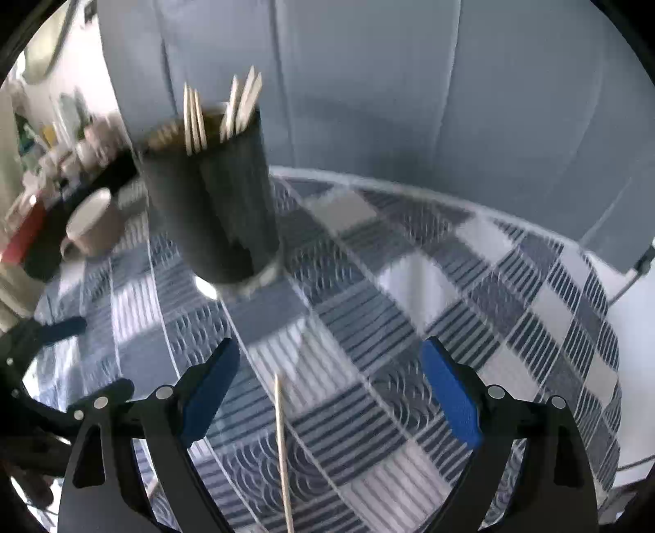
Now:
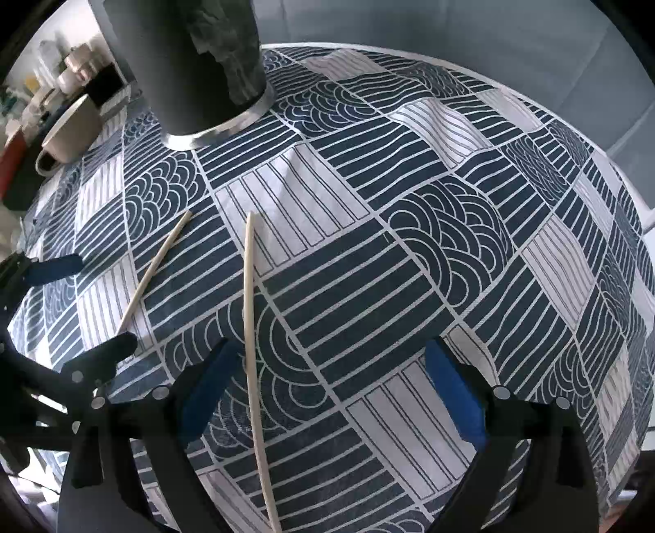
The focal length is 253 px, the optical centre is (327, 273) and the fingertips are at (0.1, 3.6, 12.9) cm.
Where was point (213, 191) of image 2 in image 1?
[245, 349]
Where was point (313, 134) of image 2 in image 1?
[318, 302]
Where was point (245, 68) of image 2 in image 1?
[264, 243]
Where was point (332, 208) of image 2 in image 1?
[333, 372]
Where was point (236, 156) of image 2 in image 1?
[260, 317]
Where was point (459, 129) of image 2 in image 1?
[433, 287]
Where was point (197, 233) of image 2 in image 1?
[240, 385]
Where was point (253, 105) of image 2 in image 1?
[269, 264]
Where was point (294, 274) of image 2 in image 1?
[308, 416]
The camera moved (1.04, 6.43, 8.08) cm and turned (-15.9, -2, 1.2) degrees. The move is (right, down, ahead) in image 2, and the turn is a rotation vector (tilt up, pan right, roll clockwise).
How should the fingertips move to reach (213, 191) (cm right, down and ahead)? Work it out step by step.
In image 1: (245, 349)
Lens distortion: too large to triangulate
Depth ≈ 15.2 cm
Right of the camera ≈ -7.7 cm
Down from the camera ≈ -5.5 cm
From the fingertips = (right, down, depth) - fingertips = (-7.7, -5.5, 15.2) - (0.1, 3.6, 12.9) = (-7.8, -9.1, 2.3) cm
Would the fingertips close on that exact spot? no
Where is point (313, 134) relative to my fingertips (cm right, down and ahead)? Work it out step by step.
In image 1: (318, 302)
Lens distortion: too large to triangulate
Depth ≈ 16.7 cm
Right of the camera ≈ -1.1 cm
Down from the camera ≈ -10.3 cm
From the fingertips = (right, down, depth) - fingertips = (-1.1, -10.3, 16.7) - (0.1, 3.6, 12.9) = (-1.2, -13.9, 3.8) cm
Would the fingertips close on that exact spot? no
